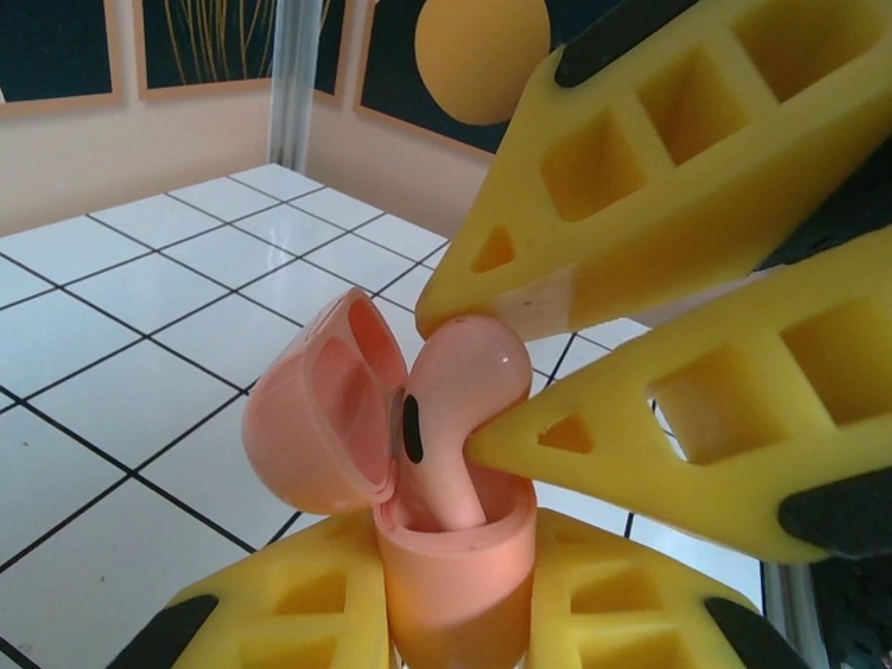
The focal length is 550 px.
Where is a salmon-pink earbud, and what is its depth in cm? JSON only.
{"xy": [471, 370], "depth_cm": 6.4}
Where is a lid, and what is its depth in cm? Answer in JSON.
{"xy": [317, 421], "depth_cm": 6.1}
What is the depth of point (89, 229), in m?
0.549
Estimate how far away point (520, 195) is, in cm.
6.6
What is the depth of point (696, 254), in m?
0.073
